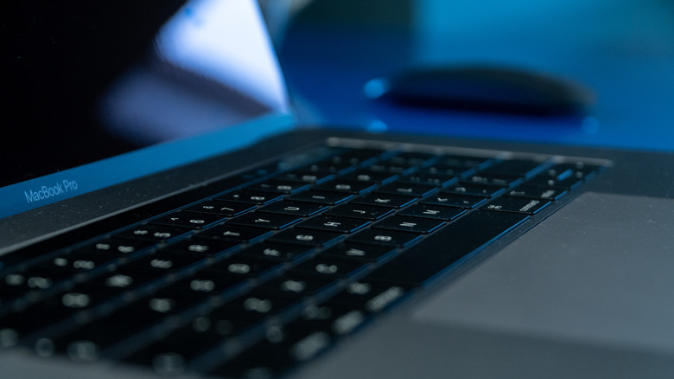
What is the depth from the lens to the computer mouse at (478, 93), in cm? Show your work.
Opposite edges: (370, 80), (593, 96)
True size across the line of sight ≈ 9.2 cm
Size in the image = √((593 − 370)² + (96 − 80)²) = 224 px
Focal length ≈ 1580 px
Depth = focal length × true size / size in the image = 1580 × 9.2 / 224 = 64.9 cm
